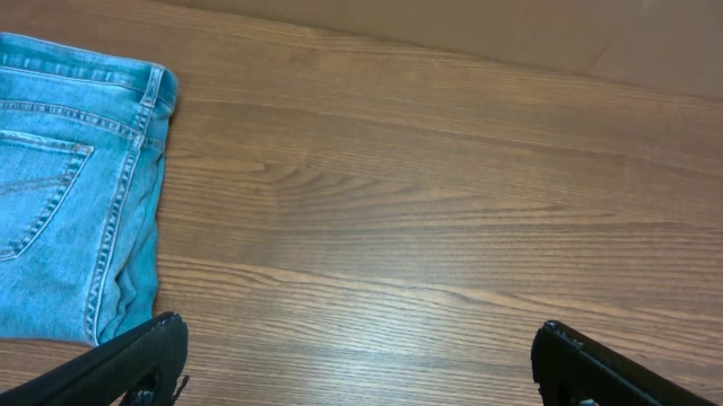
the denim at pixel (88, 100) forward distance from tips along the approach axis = 0.307 metres
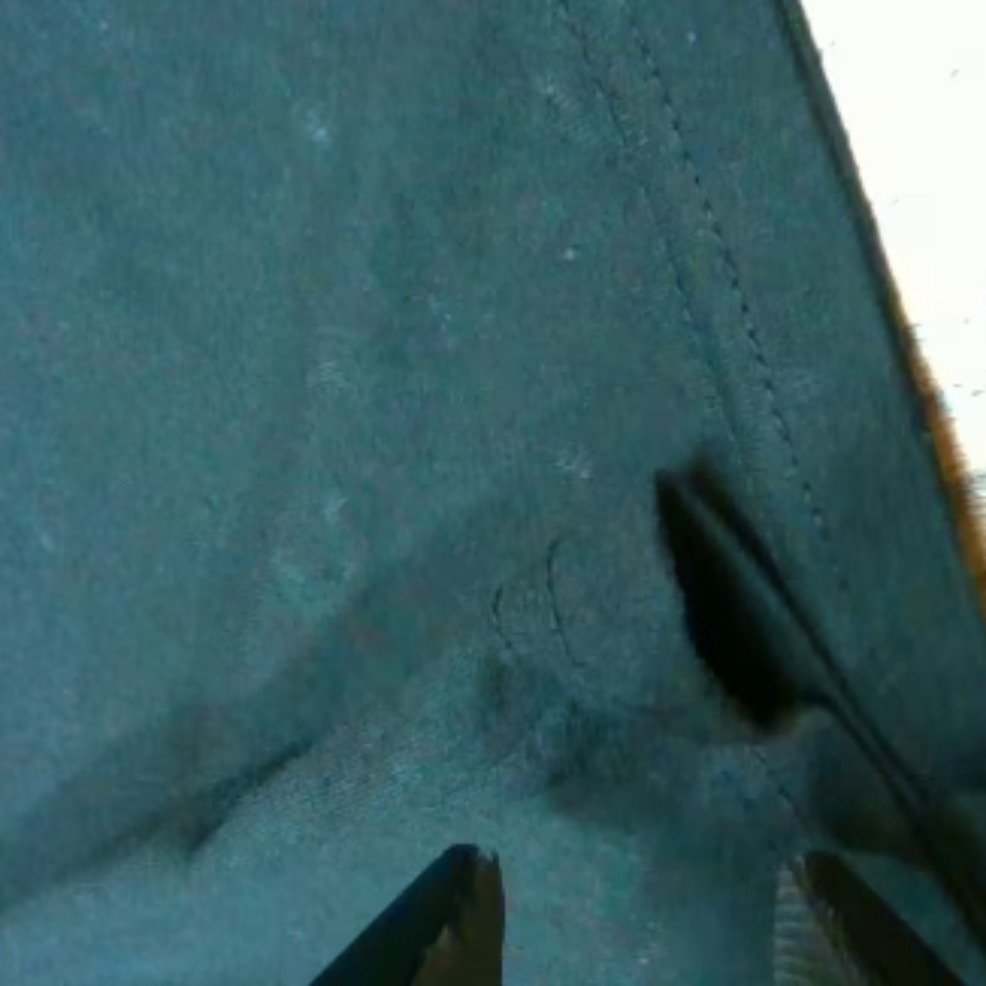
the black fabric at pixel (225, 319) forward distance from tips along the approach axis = 0.056 metres
